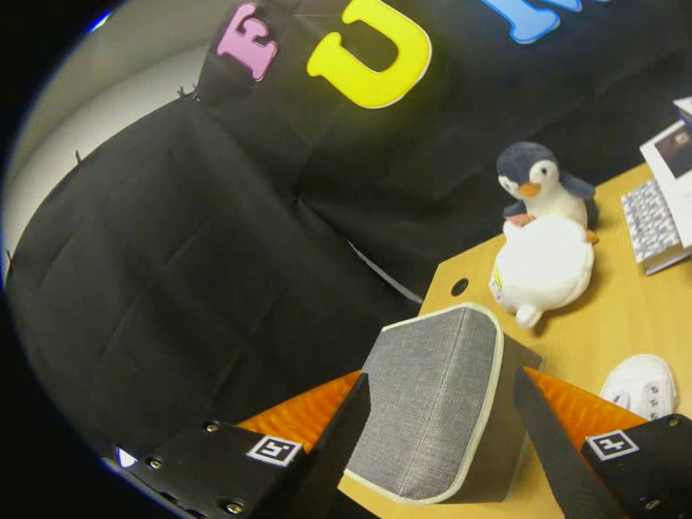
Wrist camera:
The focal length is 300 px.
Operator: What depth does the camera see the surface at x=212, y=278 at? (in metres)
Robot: 0.969m.
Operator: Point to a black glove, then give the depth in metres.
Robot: No black glove visible.
